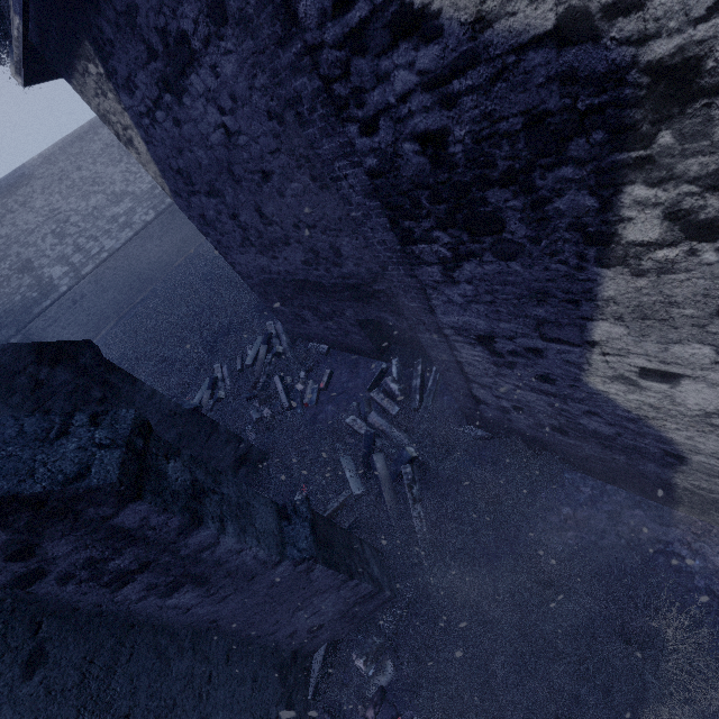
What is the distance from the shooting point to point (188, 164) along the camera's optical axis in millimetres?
5910

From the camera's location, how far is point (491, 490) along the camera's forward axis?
4.89 m

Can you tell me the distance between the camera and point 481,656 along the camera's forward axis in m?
3.75

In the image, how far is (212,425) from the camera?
6270 millimetres

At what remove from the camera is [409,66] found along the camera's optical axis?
6.60 ft

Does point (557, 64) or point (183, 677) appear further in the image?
point (183, 677)

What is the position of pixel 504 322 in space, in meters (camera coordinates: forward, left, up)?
(3.24, -1.31, 0.33)

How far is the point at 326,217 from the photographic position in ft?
15.9

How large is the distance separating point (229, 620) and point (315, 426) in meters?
4.39

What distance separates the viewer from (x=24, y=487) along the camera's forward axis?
1982 mm

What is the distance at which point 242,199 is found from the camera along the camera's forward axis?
226 inches

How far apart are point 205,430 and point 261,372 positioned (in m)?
3.32

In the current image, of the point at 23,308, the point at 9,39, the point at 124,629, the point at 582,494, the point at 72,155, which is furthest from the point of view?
the point at 72,155

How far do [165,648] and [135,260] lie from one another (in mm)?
25764

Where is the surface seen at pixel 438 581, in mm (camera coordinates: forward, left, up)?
(4469, -985, -2758)

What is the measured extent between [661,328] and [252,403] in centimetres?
805

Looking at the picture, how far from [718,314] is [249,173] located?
5.21m

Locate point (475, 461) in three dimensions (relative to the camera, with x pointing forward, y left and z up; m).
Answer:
(5.31, -1.72, -1.50)

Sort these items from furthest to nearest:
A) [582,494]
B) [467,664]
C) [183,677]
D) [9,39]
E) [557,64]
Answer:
[9,39] > [582,494] > [467,664] > [183,677] > [557,64]

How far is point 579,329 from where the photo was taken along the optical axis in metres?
2.77

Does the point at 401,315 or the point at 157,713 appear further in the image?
the point at 401,315

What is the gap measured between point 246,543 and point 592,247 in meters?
3.26

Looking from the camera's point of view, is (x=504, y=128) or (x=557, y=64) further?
(x=504, y=128)
